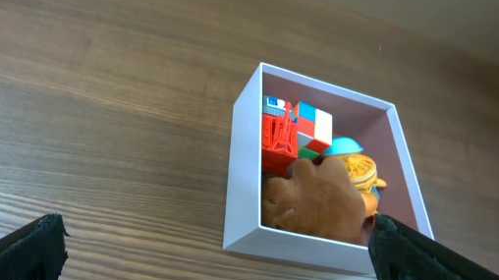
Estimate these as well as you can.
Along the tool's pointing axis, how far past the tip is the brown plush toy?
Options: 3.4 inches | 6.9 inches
6.9 inches
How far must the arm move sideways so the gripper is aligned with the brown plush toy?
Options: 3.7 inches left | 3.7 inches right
3.7 inches right
